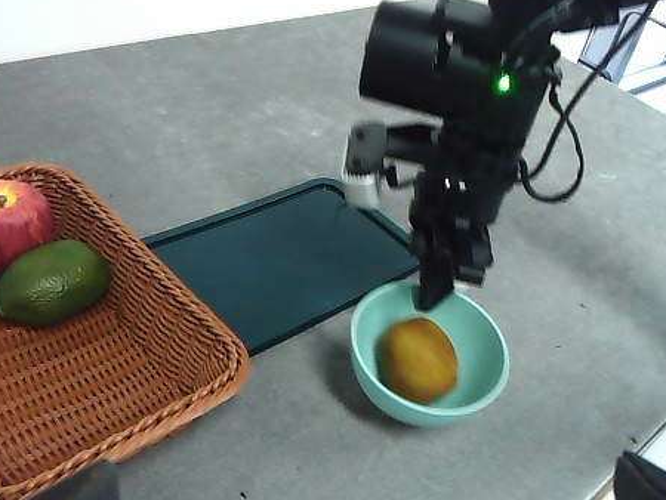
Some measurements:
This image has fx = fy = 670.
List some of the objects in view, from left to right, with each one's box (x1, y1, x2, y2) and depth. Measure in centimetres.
dark green tray: [145, 179, 417, 354]; 62.1 cm
mint green bowl: [351, 281, 509, 426]; 53.1 cm
orange-brown round fruit: [379, 317, 459, 404]; 49.6 cm

